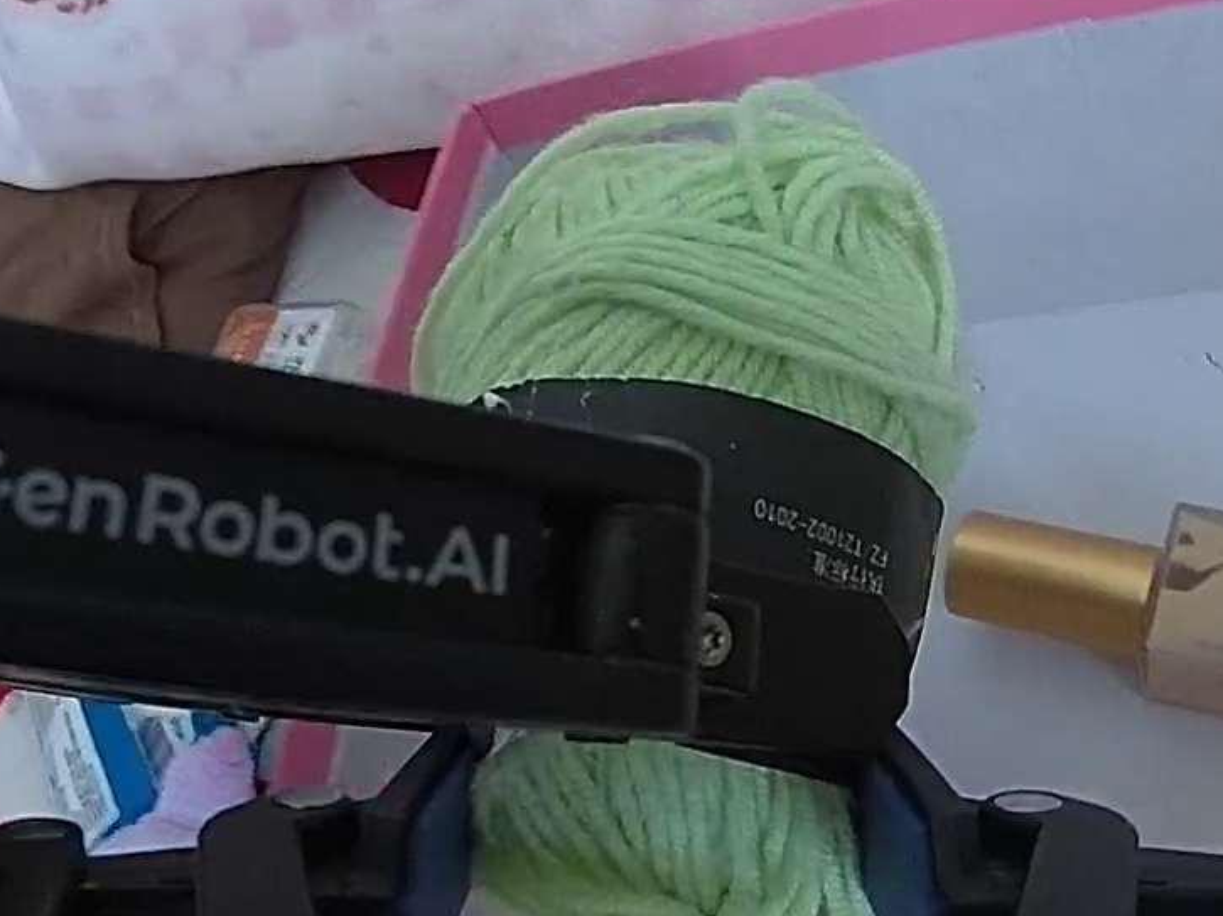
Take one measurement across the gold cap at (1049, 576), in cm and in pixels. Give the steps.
Physical size ≈ 2.3 cm
Opposite edges: (1038, 635), (1060, 526)
Apparent size = sqrt((1060 - 1038)^2 + (635 - 526)^2) = 111 px
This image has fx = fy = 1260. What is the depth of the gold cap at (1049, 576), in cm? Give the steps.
Depth = focal length * physical size / apparent size = 1260 * 2.3 / 111 = 26.1 cm
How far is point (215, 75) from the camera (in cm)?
34.8
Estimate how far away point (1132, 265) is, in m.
0.291
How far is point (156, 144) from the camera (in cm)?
36.9
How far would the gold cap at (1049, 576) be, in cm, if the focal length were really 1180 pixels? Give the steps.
Depth = focal length * physical size / apparent size = 1180 * 2.3 / 111 = 24.5 cm
